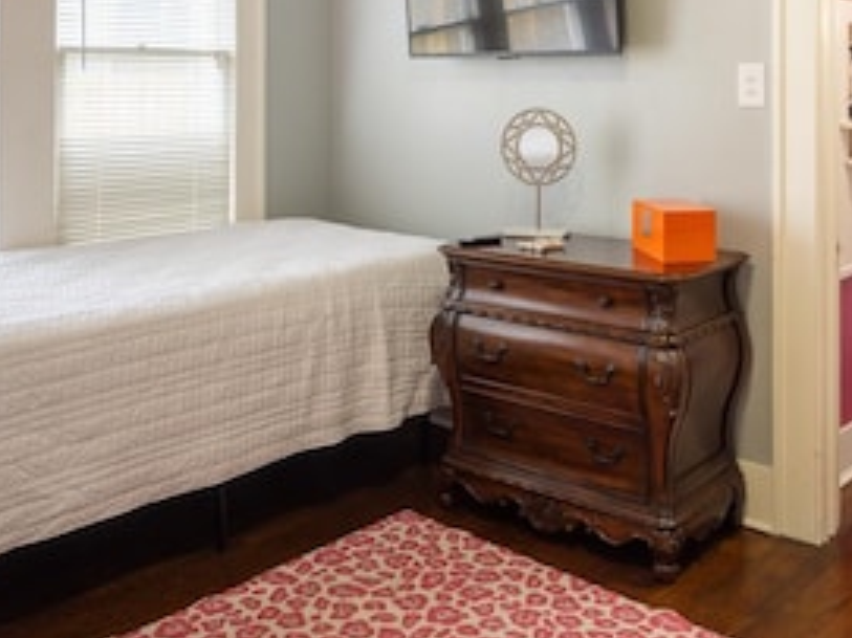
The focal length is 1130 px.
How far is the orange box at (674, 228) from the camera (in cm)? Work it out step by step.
Edges: (630, 232), (717, 232)
True span ≈ 24.0 cm
Apparent span = 717 − 630 = 87 px
Distance from the camera = focal length × true span ÷ apparent span = 1130 × 24.0 ÷ 87 = 311.7 cm
